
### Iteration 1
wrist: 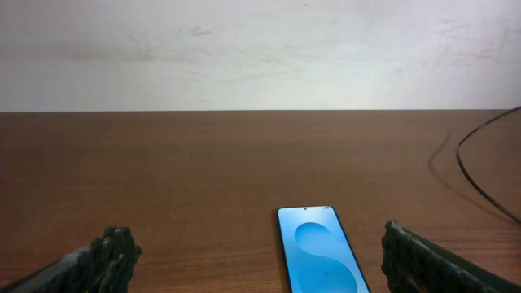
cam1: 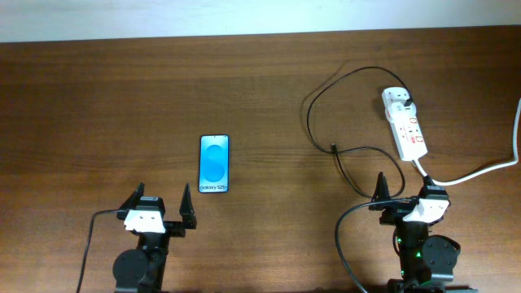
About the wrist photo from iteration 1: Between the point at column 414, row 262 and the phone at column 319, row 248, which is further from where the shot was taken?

phone at column 319, row 248


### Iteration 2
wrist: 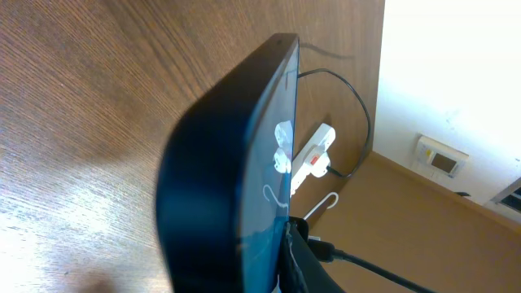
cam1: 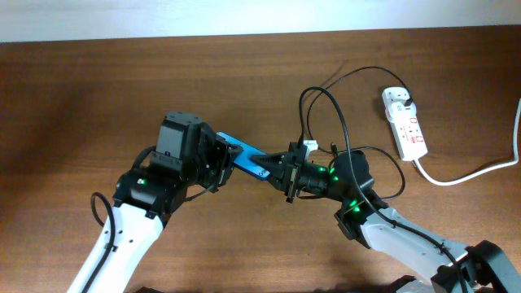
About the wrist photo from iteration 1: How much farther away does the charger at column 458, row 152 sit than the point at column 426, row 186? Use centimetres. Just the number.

9.1

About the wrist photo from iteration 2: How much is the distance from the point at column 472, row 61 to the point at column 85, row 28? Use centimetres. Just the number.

59.8

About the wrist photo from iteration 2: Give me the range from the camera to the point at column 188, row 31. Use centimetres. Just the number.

25.9

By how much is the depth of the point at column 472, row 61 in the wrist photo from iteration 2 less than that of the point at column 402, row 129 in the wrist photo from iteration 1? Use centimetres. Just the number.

8.3

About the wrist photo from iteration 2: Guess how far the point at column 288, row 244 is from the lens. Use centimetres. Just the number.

7.7

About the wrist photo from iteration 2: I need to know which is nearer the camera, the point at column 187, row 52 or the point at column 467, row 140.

point at column 187, row 52

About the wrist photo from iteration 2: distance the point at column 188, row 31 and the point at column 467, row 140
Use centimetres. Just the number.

70.0

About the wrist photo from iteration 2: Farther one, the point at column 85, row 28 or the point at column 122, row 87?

point at column 122, row 87

